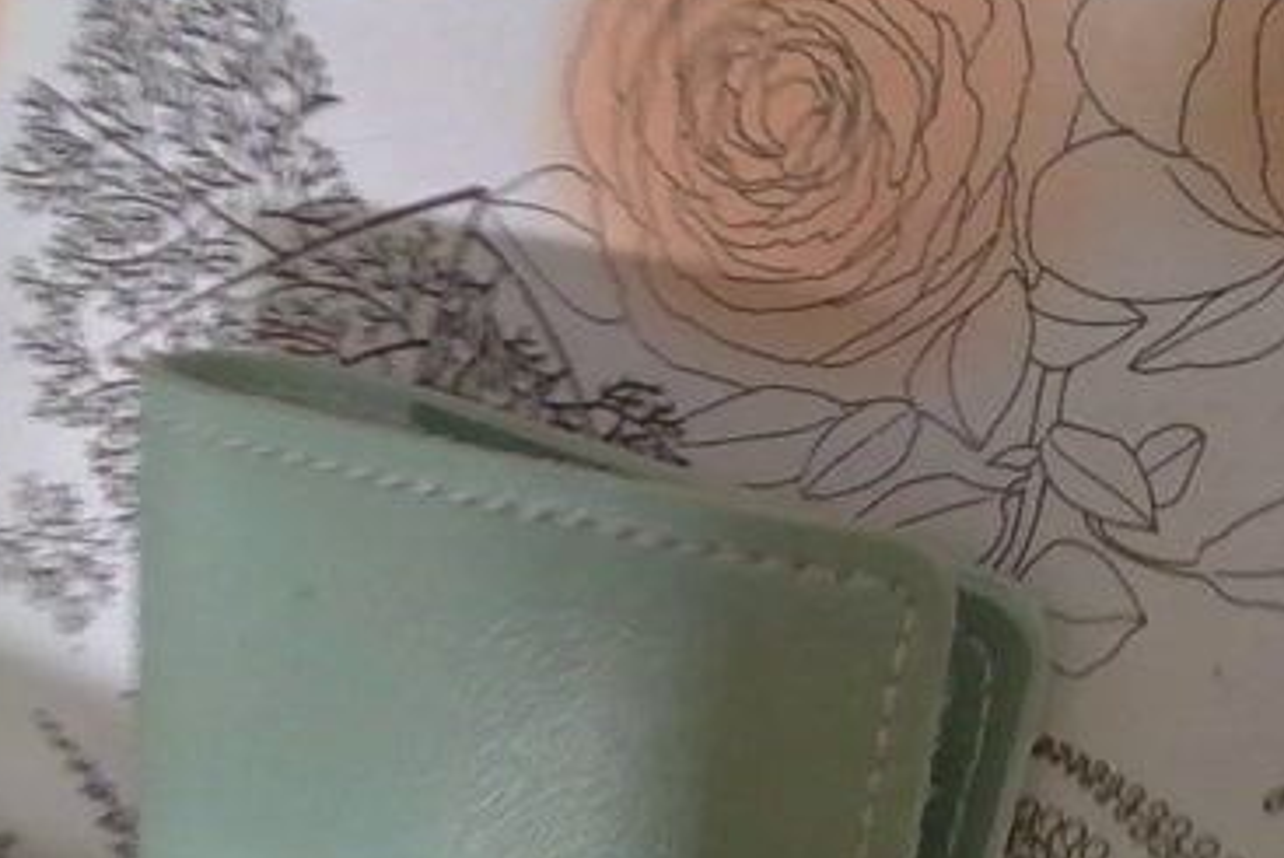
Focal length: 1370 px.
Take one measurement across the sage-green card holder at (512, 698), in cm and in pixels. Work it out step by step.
True size: about 7.5 cm
Opposite edges: (141, 733), (1030, 733)
Size in pixels = 1030 - 141 = 889 px
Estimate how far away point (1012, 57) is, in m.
0.09
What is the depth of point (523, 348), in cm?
11.7
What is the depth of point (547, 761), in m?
0.10
